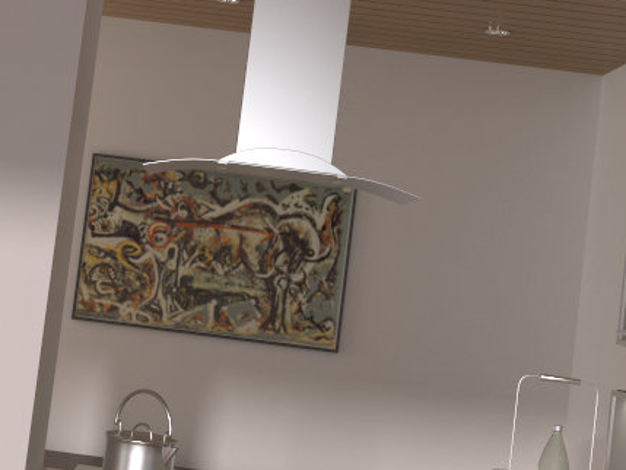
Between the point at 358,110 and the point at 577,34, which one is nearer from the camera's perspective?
the point at 577,34

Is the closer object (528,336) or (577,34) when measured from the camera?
(577,34)

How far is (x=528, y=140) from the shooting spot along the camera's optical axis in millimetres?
6320

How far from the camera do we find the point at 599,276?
6050 millimetres

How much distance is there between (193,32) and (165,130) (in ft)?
1.62

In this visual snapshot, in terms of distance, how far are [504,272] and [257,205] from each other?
121 cm

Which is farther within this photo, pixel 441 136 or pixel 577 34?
pixel 441 136

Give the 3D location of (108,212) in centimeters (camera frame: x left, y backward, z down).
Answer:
(98, -613, -11)

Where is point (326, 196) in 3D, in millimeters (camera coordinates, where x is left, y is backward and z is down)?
(-60, -6220, -186)

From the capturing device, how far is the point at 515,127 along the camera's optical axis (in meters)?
6.32

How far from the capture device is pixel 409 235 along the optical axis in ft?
20.5

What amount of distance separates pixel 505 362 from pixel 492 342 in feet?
0.37

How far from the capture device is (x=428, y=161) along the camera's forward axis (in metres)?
6.28

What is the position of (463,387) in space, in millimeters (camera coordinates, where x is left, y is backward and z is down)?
(-702, -6256, 718)

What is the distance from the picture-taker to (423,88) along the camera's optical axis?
629 centimetres

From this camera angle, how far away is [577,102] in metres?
6.35

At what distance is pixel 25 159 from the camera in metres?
3.22

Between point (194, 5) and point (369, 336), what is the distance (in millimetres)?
1775

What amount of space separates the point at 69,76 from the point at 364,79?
317 cm

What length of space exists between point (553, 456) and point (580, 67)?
120 inches

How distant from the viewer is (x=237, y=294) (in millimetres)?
6171
